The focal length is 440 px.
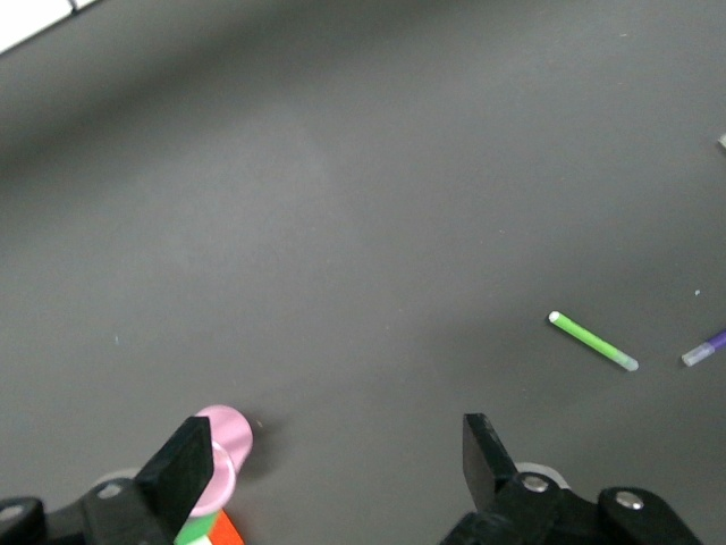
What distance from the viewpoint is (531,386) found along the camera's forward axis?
22.49 inches

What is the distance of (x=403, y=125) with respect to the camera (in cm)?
54.2

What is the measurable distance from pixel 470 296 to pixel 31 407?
1.928 ft

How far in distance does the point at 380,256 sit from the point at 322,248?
0.074m

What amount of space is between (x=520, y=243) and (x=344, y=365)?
0.272 m

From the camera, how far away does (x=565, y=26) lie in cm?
53.2

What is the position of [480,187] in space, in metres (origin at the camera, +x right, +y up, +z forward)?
(0.143, 0.112, 0.550)

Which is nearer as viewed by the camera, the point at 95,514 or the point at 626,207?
the point at 95,514

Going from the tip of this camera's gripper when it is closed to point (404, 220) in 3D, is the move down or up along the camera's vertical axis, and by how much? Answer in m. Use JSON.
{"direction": "up", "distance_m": 0.133}

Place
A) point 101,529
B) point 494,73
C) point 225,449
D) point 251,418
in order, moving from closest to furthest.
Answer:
point 101,529 → point 225,449 → point 494,73 → point 251,418

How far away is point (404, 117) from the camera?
1.776 ft

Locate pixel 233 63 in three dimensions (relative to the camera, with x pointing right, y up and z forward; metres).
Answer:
(-0.163, 0.262, 0.535)

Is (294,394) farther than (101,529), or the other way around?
(294,394)

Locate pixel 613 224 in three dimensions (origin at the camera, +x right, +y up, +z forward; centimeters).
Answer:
(31.3, 6.7, 55.4)

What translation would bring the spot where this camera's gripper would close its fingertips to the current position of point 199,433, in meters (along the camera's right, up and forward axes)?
(-0.044, 0.012, -0.023)

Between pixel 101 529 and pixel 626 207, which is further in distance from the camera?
pixel 626 207

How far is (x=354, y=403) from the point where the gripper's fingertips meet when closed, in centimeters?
42.0

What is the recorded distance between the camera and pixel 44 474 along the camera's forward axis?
575 mm

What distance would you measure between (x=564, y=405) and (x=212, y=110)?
585 mm

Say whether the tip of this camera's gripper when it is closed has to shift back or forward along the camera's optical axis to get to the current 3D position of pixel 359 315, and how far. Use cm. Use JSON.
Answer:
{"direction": "forward", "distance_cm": 39.8}

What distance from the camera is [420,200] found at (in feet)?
1.806

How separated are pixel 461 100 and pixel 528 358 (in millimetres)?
337

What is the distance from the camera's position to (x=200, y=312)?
0.561m

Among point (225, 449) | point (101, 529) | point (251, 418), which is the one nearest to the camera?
point (101, 529)

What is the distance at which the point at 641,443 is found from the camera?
0.578 meters

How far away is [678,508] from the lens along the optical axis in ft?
1.919

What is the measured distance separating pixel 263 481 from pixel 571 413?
0.415m
